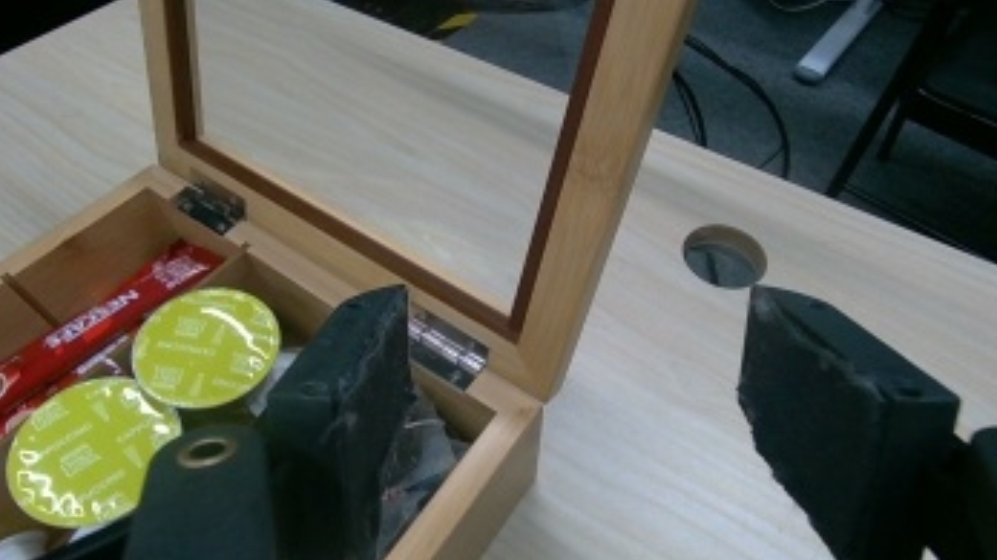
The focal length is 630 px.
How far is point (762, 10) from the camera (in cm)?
174.3
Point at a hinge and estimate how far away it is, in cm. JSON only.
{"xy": [449, 351], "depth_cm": 24.4}
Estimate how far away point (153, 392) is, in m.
0.230
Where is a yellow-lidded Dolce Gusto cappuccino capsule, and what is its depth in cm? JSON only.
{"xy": [93, 435], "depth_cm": 22.2}
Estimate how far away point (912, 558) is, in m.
0.072
